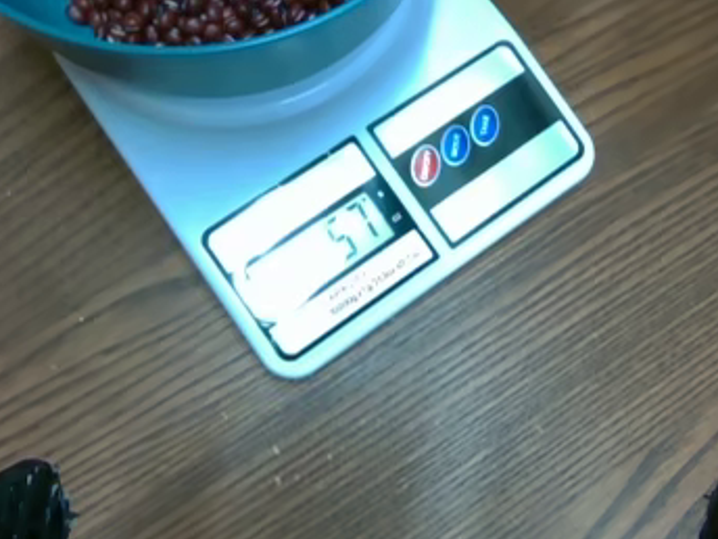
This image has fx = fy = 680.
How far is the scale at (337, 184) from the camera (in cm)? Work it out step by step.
Physical span ~ 15.1 cm
Edges: (171, 226), (492, 4)
Apparent span = sqrt((492 - 171)**2 + (226 - 4)**2) = 390 px
Distance = focal length * physical span / apparent span = 680 * 15.1 / 390 = 26.3 cm
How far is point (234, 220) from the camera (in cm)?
24.4
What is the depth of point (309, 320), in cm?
24.2
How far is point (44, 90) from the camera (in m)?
0.270
